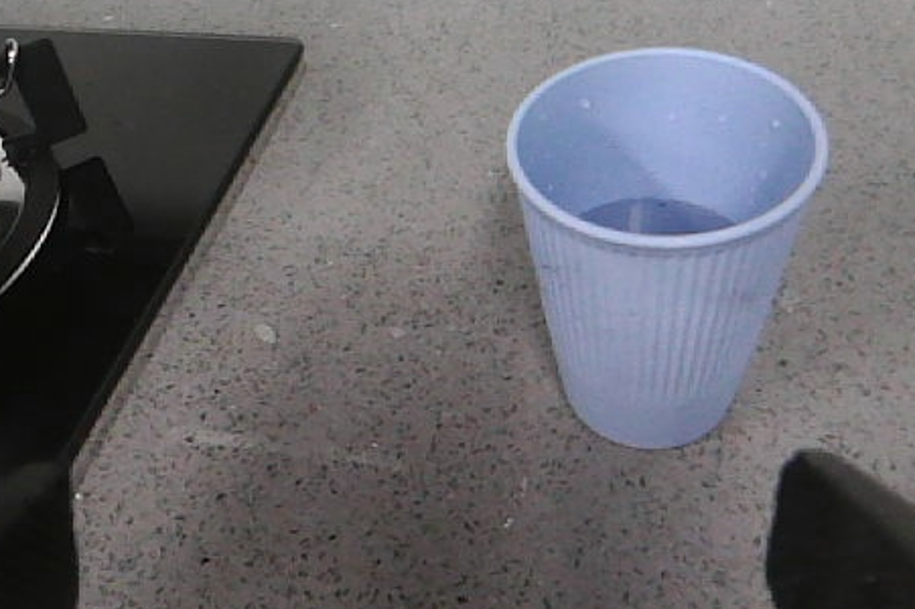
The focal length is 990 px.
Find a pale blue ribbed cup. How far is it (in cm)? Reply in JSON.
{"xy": [666, 167], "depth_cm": 30.1}
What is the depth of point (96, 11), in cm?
55.8
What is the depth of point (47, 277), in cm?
39.9
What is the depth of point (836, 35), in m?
0.46
